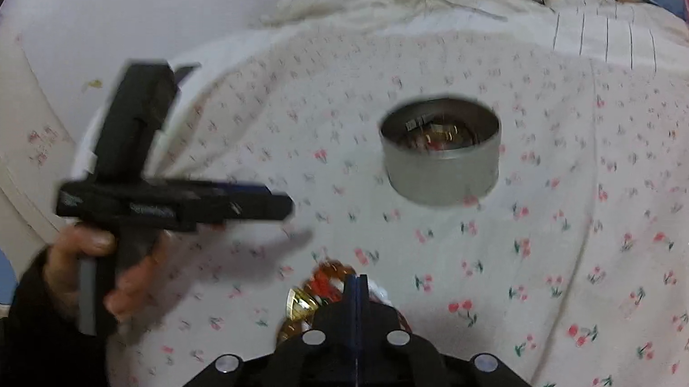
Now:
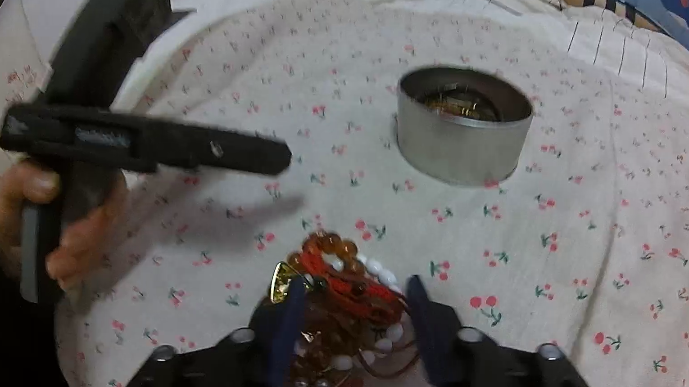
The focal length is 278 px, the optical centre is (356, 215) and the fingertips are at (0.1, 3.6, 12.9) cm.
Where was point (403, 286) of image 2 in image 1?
[393, 300]
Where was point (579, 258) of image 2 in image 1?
[553, 258]
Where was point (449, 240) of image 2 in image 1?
[431, 257]
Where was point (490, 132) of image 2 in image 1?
[462, 159]
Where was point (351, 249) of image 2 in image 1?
[350, 274]
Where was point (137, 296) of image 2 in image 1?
[183, 325]
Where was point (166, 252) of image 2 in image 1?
[205, 289]
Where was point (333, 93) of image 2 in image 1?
[332, 136]
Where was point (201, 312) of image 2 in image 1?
[237, 333]
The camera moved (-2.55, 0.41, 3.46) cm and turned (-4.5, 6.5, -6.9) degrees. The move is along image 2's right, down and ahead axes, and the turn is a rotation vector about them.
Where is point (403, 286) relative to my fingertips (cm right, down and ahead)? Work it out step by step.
Same point in image 1: (393, 300)
Lens distortion: small
With the camera's turn undone = (393, 300) rotated by (4.5, -6.5, 6.9) degrees = (352, 278)
Parallax in x = 352 - 403 = -51 px
Pixels from centre = 352 - 356 = -4 px
Depth = (focal length * move right - pixels from centre * move ahead) / parallax = (278 * (-2.55) - (-4) * 3.46) / (-51) = (-708.9 - (-13.84)) / (-51) = -695.06 / (-51) = 13.6 cm
Right of the camera ≈ 2.4 cm
Down from the camera ≈ 3.6 cm
Offset = (right, down, depth) - fingertips = (2.4, 3.6, 13.6) - (0.1, 3.6, 12.9) = (2.3, 0.0, 0.7) cm
If I closed now, would that point be between the fingertips? maybe
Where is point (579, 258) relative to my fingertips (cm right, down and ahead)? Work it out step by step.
Same point in image 1: (553, 258)
Lens distortion: too large to triangulate
Depth ≈ 11.9 cm
Right of the camera ≈ 12.8 cm
Down from the camera ≈ 2.5 cm
Offset = (right, down, depth) - fingertips = (12.8, 2.5, 11.9) - (0.1, 3.6, 12.9) = (12.7, -1.1, -1.0) cm
If I closed now, would that point be between the fingertips? no
